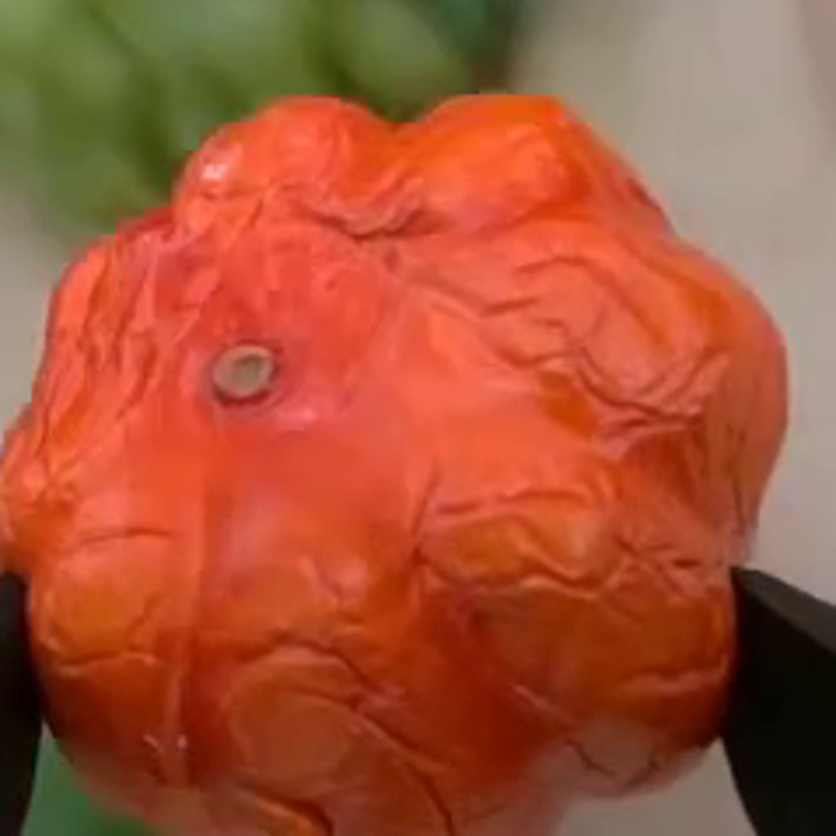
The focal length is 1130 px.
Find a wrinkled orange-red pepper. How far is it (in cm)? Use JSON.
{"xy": [379, 491], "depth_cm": 9.1}
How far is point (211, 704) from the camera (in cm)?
9.3
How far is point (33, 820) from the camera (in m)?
0.16
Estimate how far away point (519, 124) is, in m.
0.10
